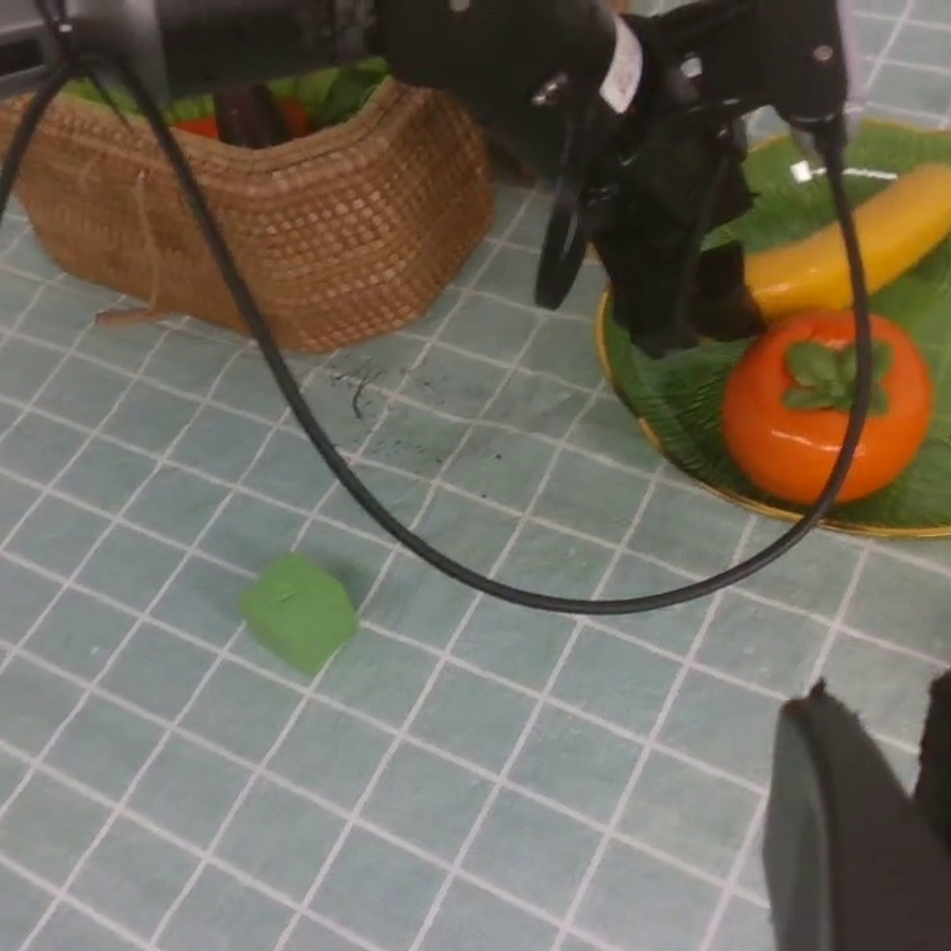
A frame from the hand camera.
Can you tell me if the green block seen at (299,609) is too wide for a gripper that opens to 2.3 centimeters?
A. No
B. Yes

B

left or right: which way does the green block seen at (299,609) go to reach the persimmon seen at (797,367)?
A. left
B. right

B

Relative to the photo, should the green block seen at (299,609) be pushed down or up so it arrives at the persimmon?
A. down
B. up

B

